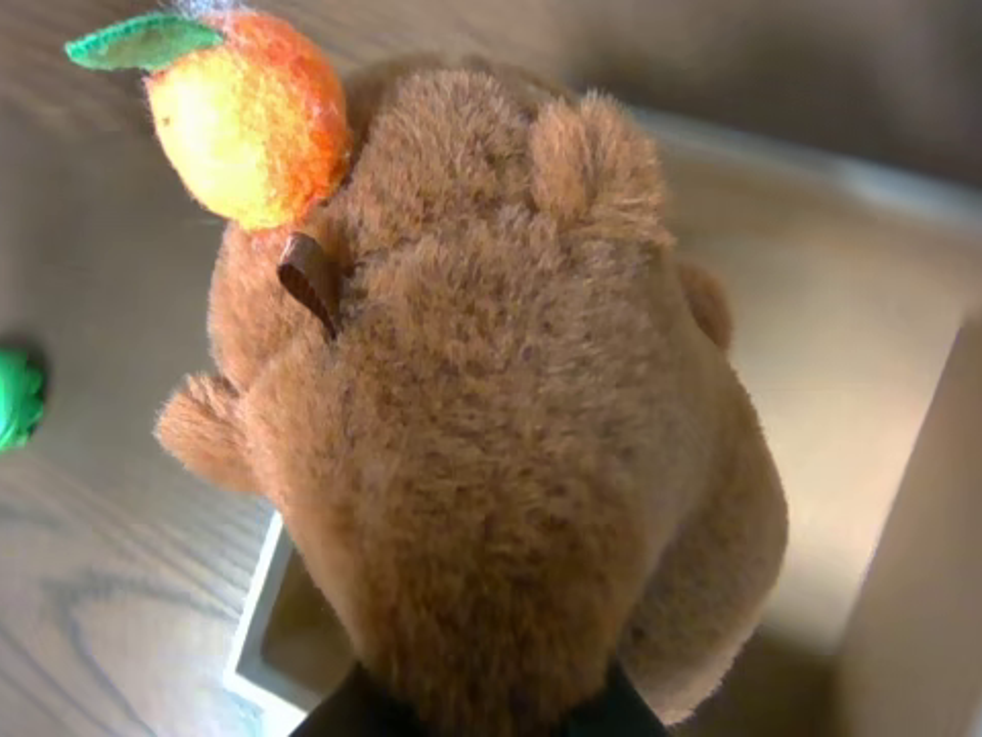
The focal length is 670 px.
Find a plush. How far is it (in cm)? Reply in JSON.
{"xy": [473, 400], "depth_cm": 7.5}
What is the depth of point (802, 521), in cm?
25.1
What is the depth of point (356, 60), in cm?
29.5
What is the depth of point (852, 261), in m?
0.25
